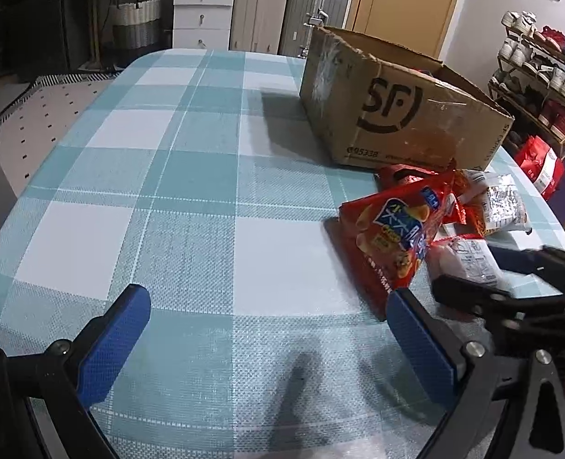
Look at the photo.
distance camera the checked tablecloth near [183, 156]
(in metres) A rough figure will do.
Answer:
It's about 0.23 m away.
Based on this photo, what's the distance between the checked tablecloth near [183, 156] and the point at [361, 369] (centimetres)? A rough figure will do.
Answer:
I get 21 cm.
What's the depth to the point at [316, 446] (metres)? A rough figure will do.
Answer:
Looks like 0.11 m.
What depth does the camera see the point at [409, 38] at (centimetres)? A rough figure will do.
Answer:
197 cm or so.
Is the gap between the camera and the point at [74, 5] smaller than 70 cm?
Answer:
No
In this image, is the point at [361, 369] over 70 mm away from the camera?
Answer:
Yes
